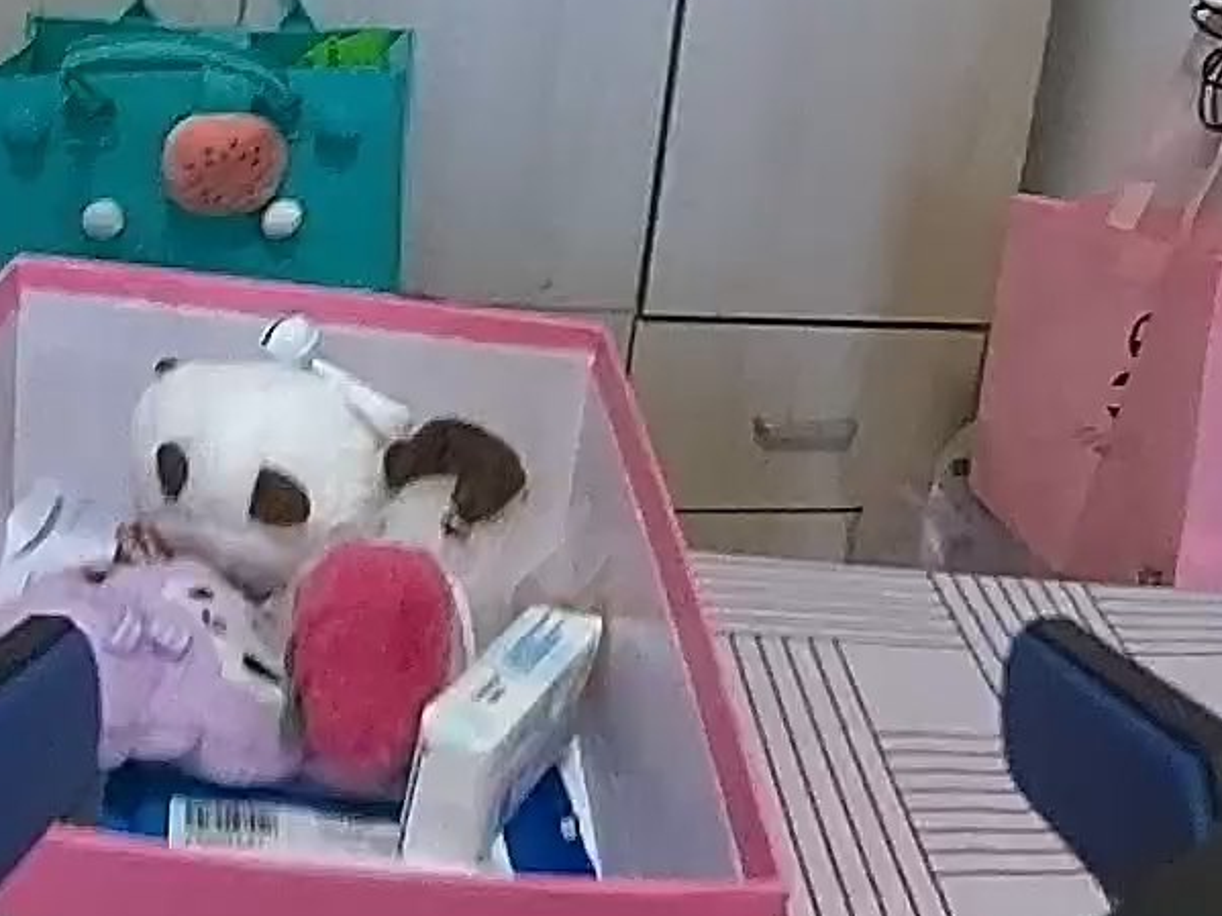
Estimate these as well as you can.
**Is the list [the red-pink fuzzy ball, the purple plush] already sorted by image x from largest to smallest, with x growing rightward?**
yes

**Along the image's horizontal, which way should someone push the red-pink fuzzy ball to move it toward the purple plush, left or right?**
left

